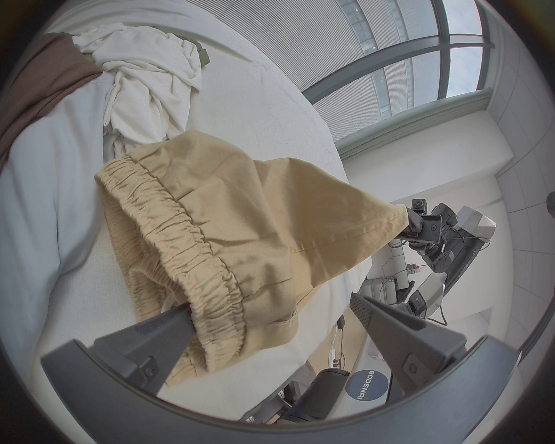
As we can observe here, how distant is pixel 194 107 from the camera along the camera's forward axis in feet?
0.574

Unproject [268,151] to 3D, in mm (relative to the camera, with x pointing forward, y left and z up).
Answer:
(301, 18, 151)

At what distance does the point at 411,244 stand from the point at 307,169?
271 millimetres

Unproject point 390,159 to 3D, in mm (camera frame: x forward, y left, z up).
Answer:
(1584, -1490, 823)

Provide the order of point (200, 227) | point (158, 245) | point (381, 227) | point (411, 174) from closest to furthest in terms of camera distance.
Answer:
point (158, 245) → point (200, 227) → point (381, 227) → point (411, 174)

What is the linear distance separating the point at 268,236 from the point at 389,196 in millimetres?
2127

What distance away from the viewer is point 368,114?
1.294 metres

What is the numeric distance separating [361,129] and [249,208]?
2000 mm

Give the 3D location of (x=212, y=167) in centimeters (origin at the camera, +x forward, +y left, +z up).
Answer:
(11.1, 5.2, 4.4)

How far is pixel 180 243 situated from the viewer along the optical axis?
71mm

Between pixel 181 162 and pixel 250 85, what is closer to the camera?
pixel 181 162

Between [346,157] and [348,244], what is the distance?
203.0 cm

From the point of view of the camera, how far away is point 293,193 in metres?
0.224

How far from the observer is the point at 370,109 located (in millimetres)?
1235

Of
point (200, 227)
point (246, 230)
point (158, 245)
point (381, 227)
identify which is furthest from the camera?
point (381, 227)

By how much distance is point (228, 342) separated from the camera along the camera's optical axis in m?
0.077

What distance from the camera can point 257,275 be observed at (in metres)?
0.084

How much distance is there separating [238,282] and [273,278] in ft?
0.070

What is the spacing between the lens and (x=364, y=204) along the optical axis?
183 millimetres

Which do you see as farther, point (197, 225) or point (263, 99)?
point (263, 99)

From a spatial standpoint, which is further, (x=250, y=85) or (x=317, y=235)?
(x=250, y=85)

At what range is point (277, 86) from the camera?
51.6 cm

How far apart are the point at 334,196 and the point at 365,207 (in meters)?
0.046
